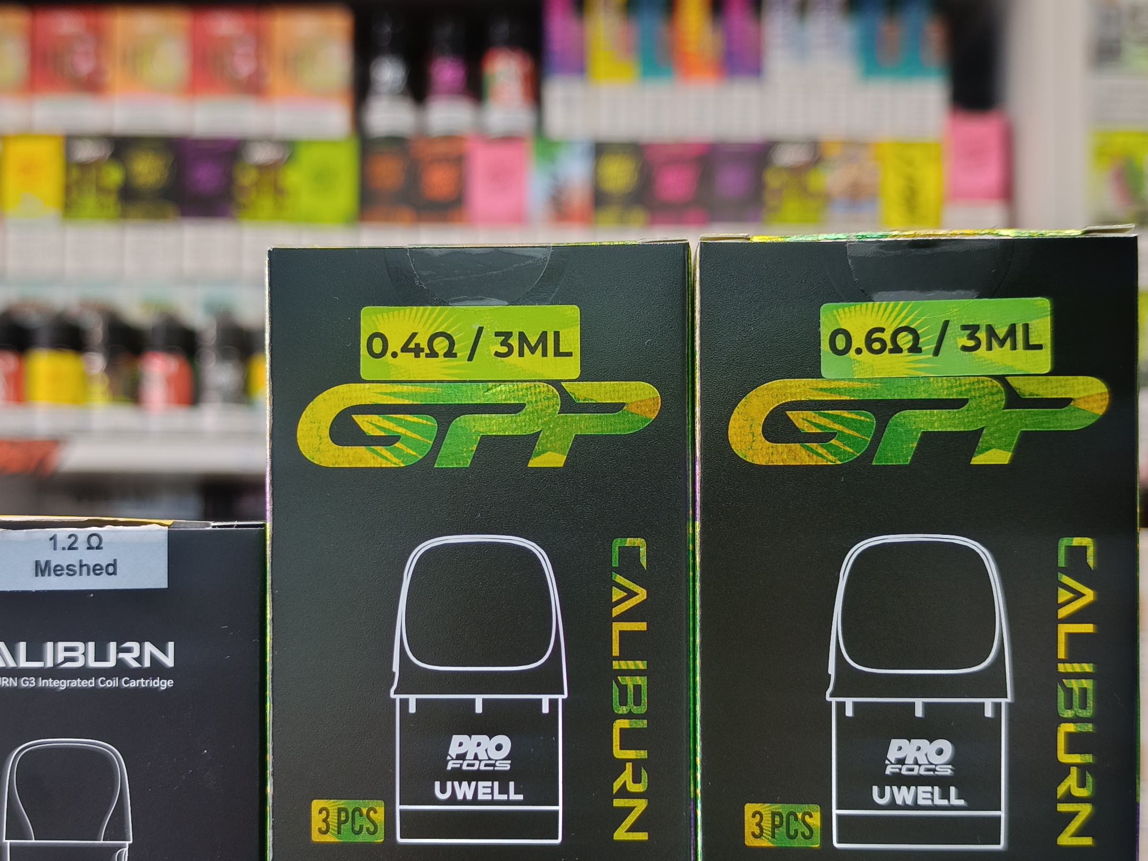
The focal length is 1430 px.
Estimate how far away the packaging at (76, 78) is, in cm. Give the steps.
Opposite edges: (68, 7), (69, 132)
Real size ≈ 8.3 cm
Apparent size = √((69 − 68)² + (132 − 7)²) = 125 px
Depth = focal length × real size / apparent size = 1430 × 8.3 / 125 = 95.0 cm
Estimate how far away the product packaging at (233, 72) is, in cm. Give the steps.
Opposite edges: (228, 7), (228, 135)
Real size ≈ 8.4 cm
Apparent size = 135 − 7 = 128 px
Depth = focal length × real size / apparent size = 1430 × 8.4 / 128 = 93.8 cm
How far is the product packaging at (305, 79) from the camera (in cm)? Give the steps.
Opposite edges: (310, 6), (310, 137)
Real size ≈ 8.6 cm
Apparent size = 137 − 6 = 131 px
Depth = focal length × real size / apparent size = 1430 × 8.6 / 131 = 93.9 cm
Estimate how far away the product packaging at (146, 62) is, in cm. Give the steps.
Opposite edges: (150, 7), (150, 133)
Real size ≈ 8.7 cm
Apparent size = 133 − 7 = 126 px
Depth = focal length × real size / apparent size = 1430 × 8.7 / 126 = 98.7 cm
